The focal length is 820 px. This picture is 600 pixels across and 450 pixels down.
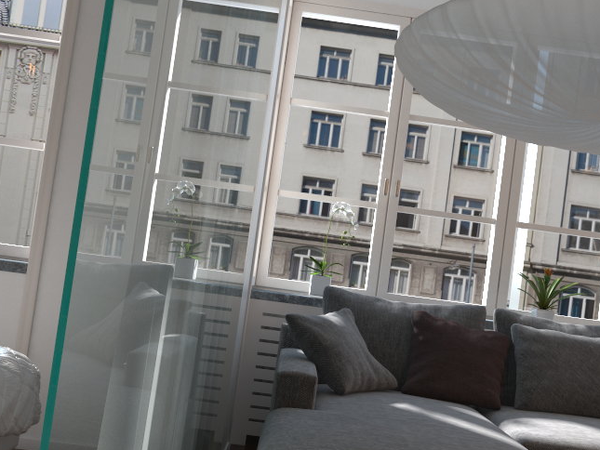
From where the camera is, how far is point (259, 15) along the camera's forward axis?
8.70ft

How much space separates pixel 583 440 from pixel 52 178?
251cm

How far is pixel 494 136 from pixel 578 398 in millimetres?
55969

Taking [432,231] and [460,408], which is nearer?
[460,408]

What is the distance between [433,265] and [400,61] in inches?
2239

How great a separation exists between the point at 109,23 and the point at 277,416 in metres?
2.16

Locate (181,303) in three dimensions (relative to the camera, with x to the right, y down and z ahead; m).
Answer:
(-0.24, 0.16, 1.71)

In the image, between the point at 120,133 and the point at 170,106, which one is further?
the point at 170,106

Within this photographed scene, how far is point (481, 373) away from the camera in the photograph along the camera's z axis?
3.75 meters

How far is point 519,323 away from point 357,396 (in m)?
1.05

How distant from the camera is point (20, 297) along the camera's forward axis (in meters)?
3.69

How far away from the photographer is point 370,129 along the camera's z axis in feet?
201

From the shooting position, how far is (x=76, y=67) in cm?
376

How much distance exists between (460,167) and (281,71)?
55221 mm

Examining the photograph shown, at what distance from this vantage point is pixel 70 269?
33.4 inches

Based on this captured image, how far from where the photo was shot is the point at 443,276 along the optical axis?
2286 inches

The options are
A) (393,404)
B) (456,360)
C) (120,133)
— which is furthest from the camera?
(456,360)

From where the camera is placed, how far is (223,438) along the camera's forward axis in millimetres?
3745

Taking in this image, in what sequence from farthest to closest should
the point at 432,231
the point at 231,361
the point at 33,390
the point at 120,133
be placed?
1. the point at 432,231
2. the point at 231,361
3. the point at 33,390
4. the point at 120,133

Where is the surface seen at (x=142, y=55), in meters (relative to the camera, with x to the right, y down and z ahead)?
(-0.20, -0.21, 1.03)

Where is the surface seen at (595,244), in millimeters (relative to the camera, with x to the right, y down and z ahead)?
(18932, 1281, 51989)

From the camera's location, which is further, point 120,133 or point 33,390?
point 33,390

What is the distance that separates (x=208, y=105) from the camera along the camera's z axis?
5.64 feet
